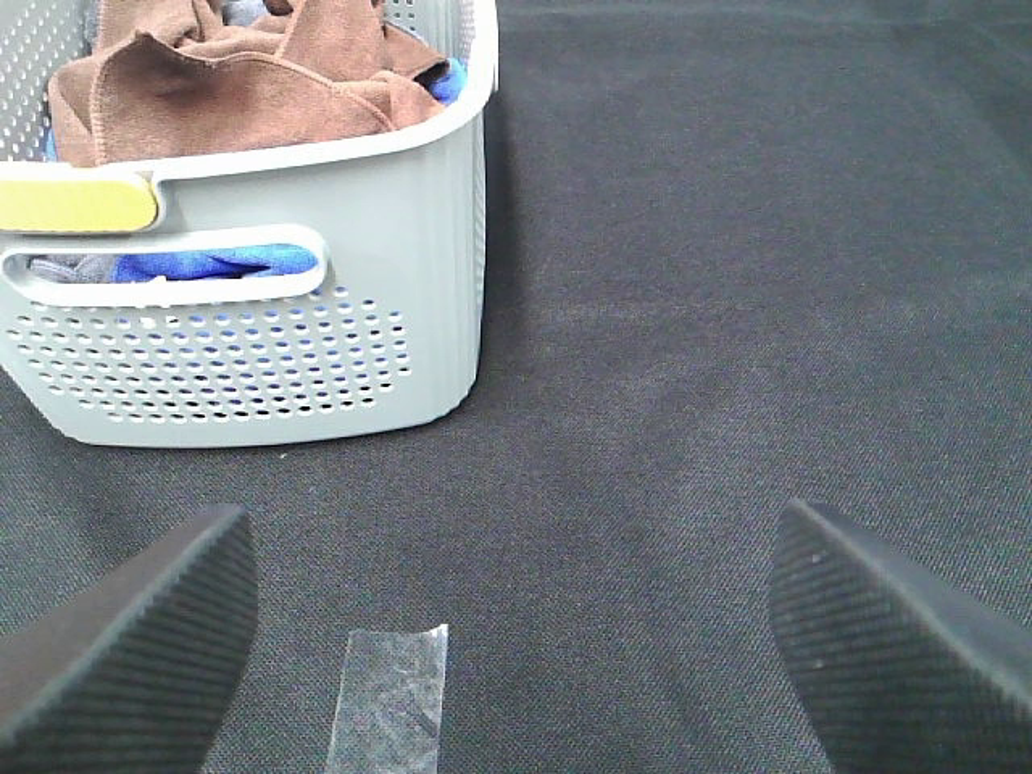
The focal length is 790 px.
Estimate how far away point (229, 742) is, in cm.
33.4
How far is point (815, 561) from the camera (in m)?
0.107
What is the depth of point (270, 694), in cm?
34.6
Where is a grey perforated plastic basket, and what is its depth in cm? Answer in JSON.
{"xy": [323, 345], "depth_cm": 36.0}
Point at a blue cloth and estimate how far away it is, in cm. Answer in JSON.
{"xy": [210, 263], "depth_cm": 33.5}
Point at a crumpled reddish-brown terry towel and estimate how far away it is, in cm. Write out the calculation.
Position in the image: (242, 73)
Edge pixels: (46, 88), (434, 48)
Size in the image = √((434 − 46)² + (88 − 48)²) = 390 px
True size ≈ 24.1 cm
Distance from the camera = focal length × true size / size in the image = 790 × 24.1 / 390 = 48.8 cm
